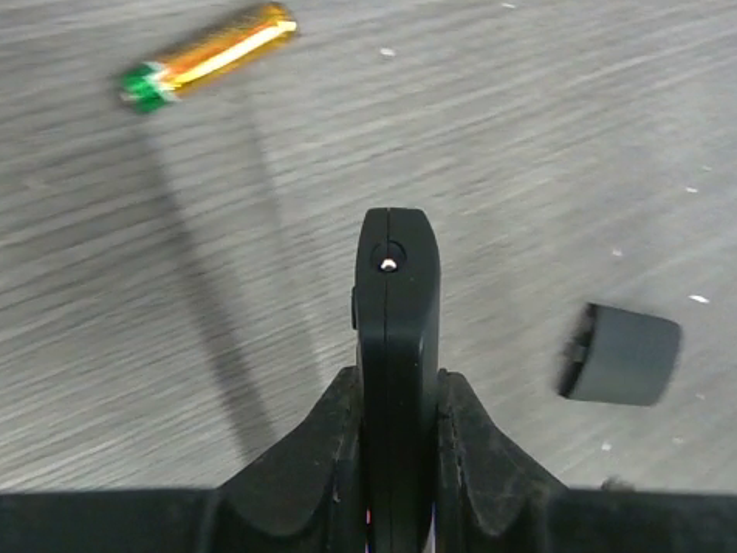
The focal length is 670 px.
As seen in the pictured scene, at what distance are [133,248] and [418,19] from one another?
99 mm

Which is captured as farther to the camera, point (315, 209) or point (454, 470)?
point (315, 209)

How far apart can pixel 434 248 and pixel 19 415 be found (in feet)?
0.395

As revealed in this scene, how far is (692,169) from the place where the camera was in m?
0.260

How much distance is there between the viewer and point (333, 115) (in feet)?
0.607

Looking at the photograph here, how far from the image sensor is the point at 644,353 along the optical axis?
0.262m

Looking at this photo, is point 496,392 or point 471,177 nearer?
point 471,177

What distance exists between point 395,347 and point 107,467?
0.118 metres

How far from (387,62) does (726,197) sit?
6.73 inches

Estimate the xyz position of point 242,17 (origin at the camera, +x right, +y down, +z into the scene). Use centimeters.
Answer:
(-3.0, -6.2, 16.5)

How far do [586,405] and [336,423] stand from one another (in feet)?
0.607

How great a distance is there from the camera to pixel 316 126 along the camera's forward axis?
7.21 inches

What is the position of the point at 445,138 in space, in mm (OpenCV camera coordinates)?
(24, -42, 203)

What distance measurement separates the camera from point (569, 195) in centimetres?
23.2

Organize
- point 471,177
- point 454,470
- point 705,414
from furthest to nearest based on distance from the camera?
point 705,414, point 471,177, point 454,470

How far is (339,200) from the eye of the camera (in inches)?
7.55

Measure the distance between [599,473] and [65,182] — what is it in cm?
23.4

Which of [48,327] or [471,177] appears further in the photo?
[471,177]

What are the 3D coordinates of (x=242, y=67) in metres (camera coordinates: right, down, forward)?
(-0.031, -0.052, 0.171)

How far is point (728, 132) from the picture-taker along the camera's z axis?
264 mm

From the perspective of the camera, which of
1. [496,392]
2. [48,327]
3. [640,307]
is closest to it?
[48,327]

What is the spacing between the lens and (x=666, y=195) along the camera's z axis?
257 mm

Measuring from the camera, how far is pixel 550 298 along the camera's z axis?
9.46 inches
